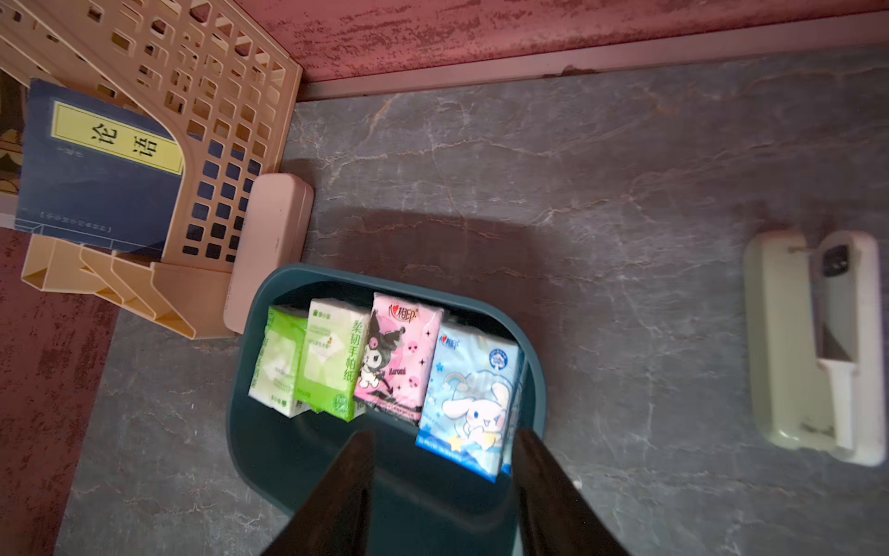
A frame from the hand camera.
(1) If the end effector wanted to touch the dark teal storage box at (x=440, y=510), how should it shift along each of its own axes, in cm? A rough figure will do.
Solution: 0 centimeters to the left / 17 centimeters down / 7 centimeters forward
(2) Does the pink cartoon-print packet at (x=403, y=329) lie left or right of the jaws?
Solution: left
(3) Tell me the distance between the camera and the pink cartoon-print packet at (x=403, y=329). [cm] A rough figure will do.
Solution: 21 centimeters
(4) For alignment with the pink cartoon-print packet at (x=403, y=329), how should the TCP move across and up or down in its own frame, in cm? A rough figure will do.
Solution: 3 centimeters to the left / 4 centimeters down
